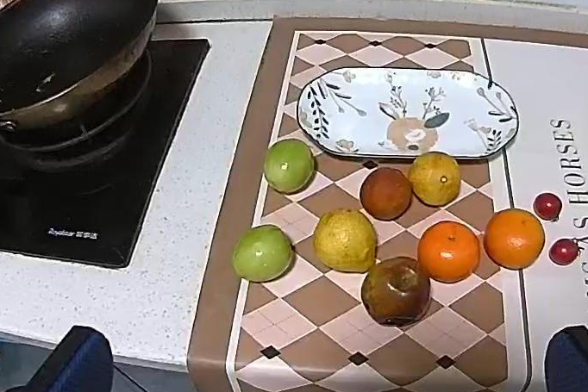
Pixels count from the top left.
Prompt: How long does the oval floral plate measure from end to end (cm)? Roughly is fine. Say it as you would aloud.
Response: twenty-eight centimetres

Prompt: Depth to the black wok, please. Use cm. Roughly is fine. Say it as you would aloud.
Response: sixty-nine centimetres

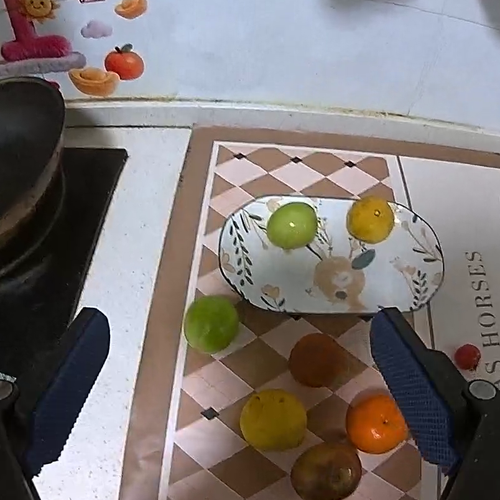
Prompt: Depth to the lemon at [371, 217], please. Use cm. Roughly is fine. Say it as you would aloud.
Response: forty-two centimetres

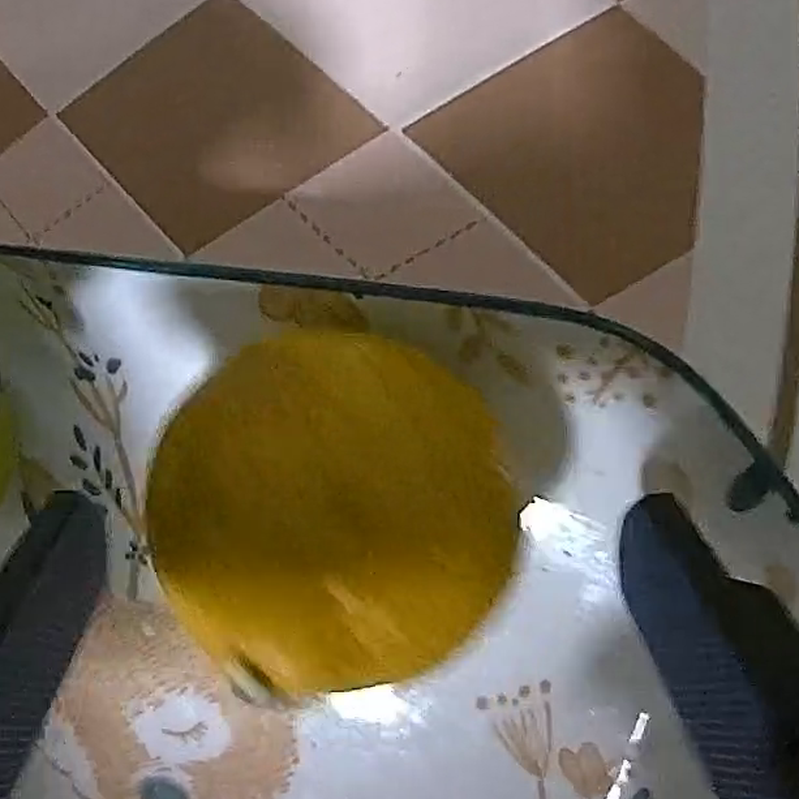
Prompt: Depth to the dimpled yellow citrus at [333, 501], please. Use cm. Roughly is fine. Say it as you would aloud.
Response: ten centimetres

